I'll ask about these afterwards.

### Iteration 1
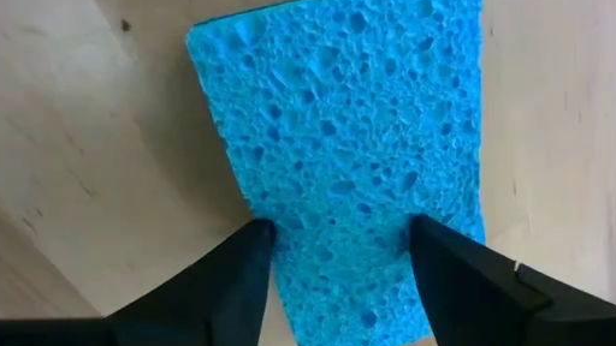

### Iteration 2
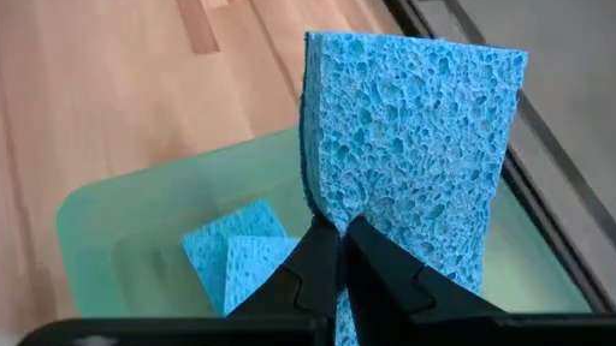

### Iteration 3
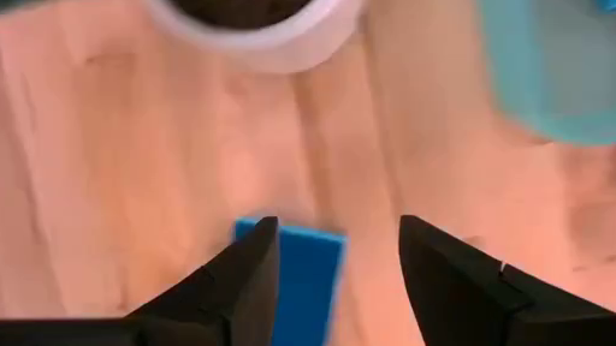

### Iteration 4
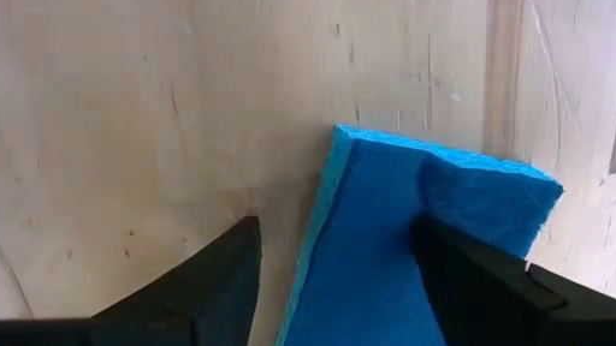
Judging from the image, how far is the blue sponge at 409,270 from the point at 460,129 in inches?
Close to 1.6 in.
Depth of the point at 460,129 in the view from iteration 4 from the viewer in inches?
Roughly 4.1 in from the viewpoint.
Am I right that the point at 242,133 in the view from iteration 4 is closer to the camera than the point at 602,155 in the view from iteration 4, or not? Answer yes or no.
Yes.
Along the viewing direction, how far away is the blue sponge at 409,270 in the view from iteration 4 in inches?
Estimated at 4.3 in.
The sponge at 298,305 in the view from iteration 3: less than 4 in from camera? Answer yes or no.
No.
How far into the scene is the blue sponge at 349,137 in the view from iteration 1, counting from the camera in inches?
It's about 3.5 in away.
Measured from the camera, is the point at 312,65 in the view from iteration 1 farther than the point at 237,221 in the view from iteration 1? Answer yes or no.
No.
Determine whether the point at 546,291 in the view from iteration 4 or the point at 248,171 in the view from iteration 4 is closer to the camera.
That would be the point at 546,291 in the view from iteration 4.
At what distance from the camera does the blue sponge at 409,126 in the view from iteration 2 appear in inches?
Looks like 4.2 in.
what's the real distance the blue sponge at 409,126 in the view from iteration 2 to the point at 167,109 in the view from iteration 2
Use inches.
It comes to 9.8 in.
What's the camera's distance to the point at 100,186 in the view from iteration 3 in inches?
Approximately 9.8 in.
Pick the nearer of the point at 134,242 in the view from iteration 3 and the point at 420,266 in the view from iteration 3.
It's the point at 420,266 in the view from iteration 3.
